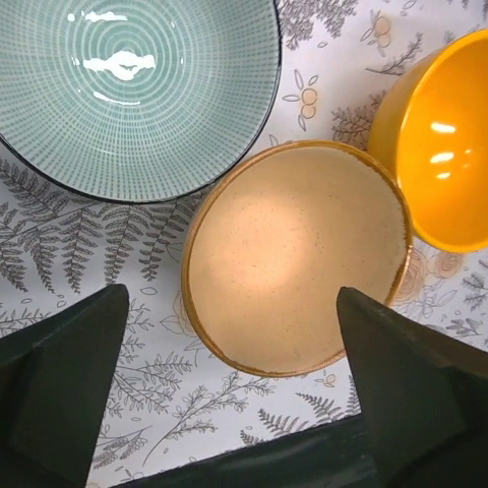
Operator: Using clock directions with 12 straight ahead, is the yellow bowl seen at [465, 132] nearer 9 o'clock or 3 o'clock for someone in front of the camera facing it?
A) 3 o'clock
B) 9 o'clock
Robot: B) 9 o'clock
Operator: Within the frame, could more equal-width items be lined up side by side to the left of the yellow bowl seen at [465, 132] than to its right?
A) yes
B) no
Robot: A) yes
